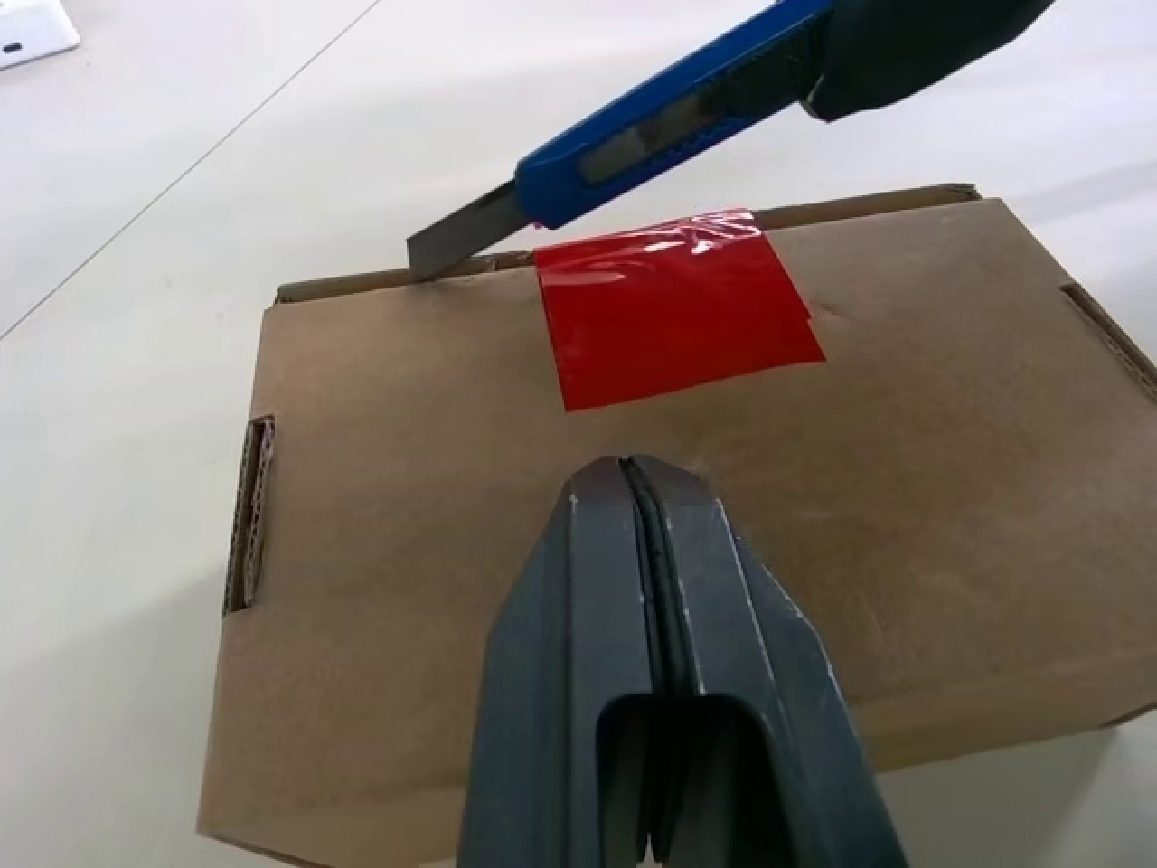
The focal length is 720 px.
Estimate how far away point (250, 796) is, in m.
0.085
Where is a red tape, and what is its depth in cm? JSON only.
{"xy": [689, 302], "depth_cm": 13.6}
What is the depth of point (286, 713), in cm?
9.2
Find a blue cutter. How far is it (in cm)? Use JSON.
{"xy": [761, 67], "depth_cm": 13.6}
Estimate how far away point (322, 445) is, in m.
0.120
